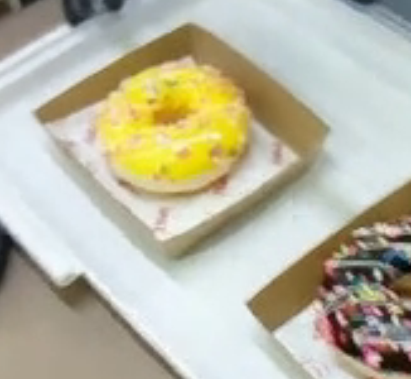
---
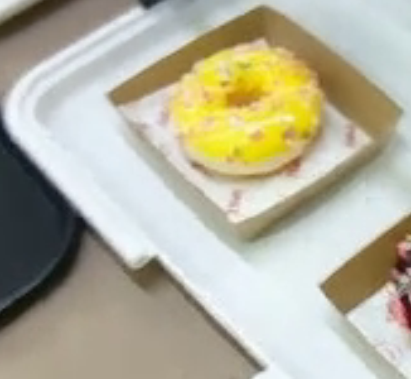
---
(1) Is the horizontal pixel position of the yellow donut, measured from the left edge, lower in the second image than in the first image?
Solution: No
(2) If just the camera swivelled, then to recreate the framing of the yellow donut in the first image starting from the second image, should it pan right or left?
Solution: Right
